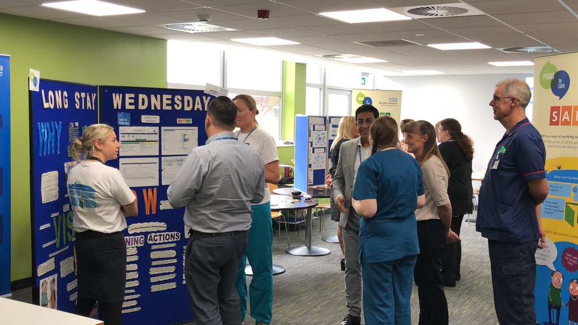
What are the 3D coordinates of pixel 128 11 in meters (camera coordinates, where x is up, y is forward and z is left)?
(1.46, 5.21, 1.56)

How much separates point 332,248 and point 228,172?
14.1ft

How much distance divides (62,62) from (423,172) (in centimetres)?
436

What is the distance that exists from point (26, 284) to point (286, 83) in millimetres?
6017

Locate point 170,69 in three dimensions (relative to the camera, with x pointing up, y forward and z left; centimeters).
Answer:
(141, 816, 179)

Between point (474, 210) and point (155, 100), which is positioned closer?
point (155, 100)

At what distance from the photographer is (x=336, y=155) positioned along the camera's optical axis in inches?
188

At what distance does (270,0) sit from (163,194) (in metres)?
1.90

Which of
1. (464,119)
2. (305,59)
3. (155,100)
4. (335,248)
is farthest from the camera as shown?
(464,119)

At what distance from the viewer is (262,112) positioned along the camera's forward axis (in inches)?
390

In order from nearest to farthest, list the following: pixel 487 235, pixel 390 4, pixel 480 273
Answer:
pixel 487 235 < pixel 390 4 < pixel 480 273

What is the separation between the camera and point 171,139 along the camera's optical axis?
3.98 metres

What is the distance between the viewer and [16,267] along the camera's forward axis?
546 cm

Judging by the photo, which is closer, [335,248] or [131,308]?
[131,308]

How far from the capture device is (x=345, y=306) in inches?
183

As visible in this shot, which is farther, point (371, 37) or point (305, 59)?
point (305, 59)

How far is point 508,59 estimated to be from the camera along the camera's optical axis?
875 centimetres

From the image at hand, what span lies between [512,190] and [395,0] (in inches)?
85.3

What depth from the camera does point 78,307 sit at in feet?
10.5

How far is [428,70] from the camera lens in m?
11.2

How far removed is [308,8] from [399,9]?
818mm

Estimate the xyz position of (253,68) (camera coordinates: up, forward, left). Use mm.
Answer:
(1685, 9554, 625)

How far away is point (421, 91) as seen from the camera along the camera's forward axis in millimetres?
12763
